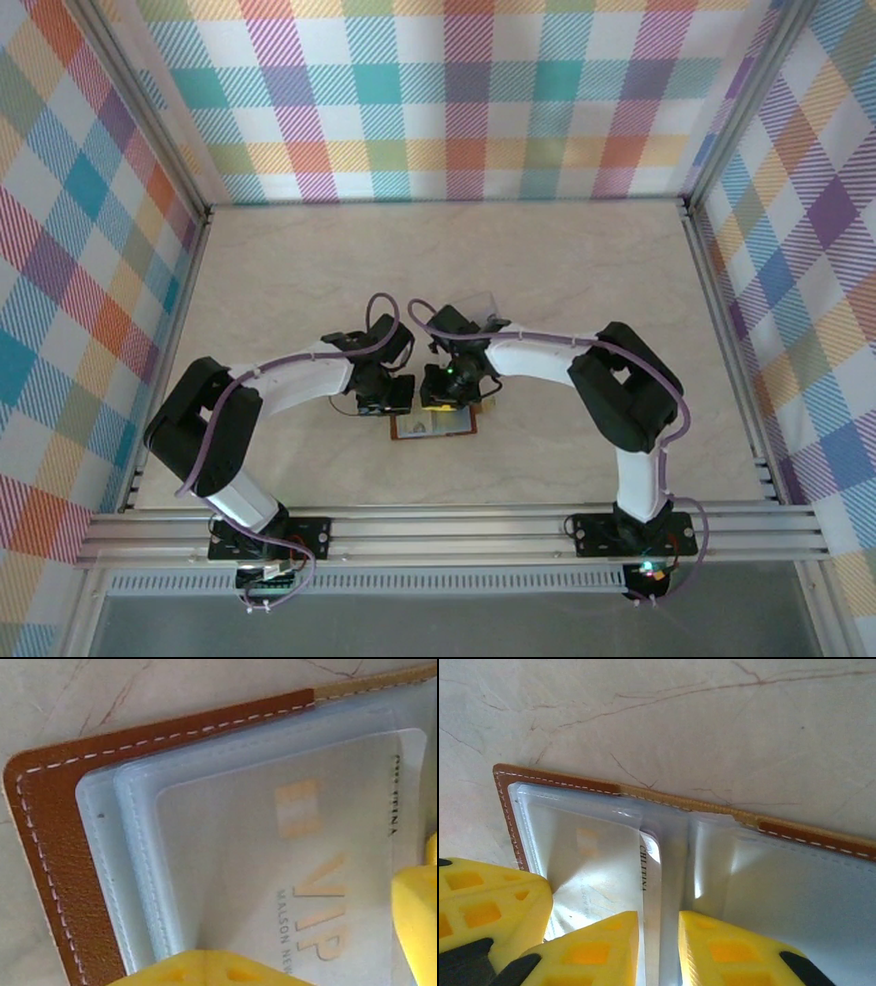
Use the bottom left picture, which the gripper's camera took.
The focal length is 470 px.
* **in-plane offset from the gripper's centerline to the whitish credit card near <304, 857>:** 2.0cm right; 2.1cm up.
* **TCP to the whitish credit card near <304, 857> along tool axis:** 1.1cm.
